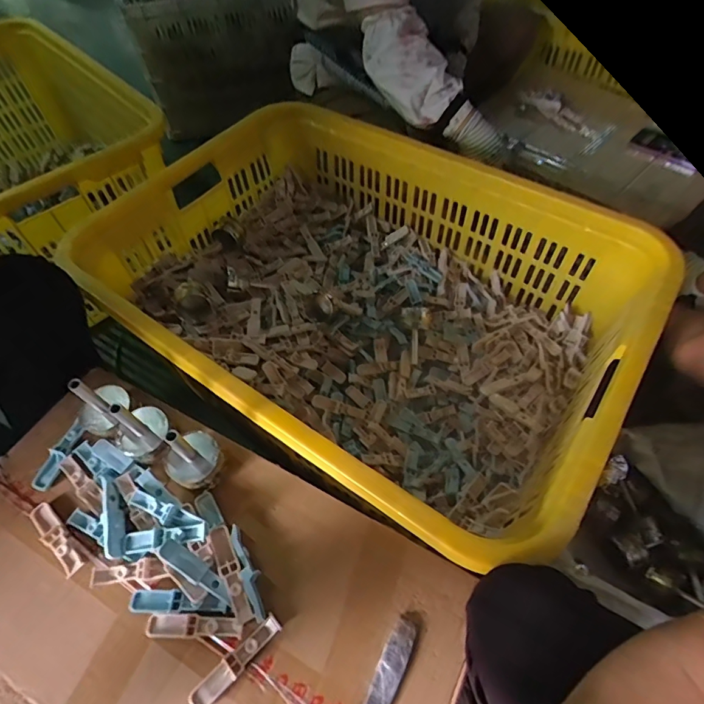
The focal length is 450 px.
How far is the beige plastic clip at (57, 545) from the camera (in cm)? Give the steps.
Edge pixels: (35, 507), (79, 570)
Real size ≈ 8.6 cm
Size in pixels = √((79 - 35)² + (570 - 507)²) = 77 px
Distance from the camera = focal length · real size / size in pixels = 450 · 8.6 / 77 = 50.3 cm
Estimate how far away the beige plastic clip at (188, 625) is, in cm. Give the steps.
Edge pixels: (146, 626), (242, 626)
Real size ≈ 9.7 cm
Size in pixels = 242 - 146 = 96 px
Distance from the camera = focal length · real size / size in pixels = 450 · 9.7 / 96 = 45.5 cm
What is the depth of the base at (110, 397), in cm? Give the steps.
Edge pixels: (73, 393), (128, 393)
Real size ≈ 6.6 cm
Size in pixels = 128 - 73 = 55 px
Distance from the camera = focal length · real size / size in pixels = 450 · 6.6 / 55 = 54.0 cm
